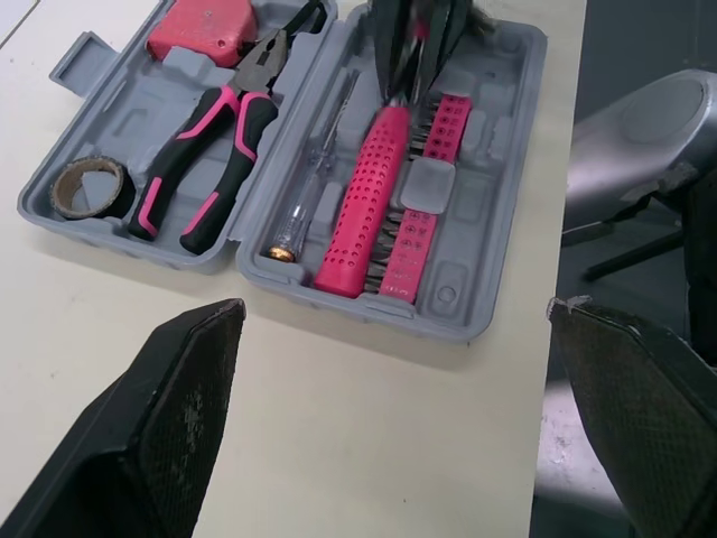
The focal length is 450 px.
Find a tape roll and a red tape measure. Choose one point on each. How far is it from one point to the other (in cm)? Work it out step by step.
Tape roll: pixel (92, 188), depth ≈ 23.8 cm
Red tape measure: pixel (205, 28), depth ≈ 27.1 cm
Difference across the image ≈ 11.6 cm
Depth difference = 27.1 − 23.8 = 3.3 cm
Distance = √(difference across the image² + depth difference²) = √(11.6² + 3.3²) = 12.1 cm
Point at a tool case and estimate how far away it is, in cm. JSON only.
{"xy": [113, 101], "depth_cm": 25.9}
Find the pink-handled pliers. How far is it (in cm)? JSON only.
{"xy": [238, 159], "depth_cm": 23.1}
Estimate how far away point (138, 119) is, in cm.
25.7
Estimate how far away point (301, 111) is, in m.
0.238
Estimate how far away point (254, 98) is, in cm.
24.5
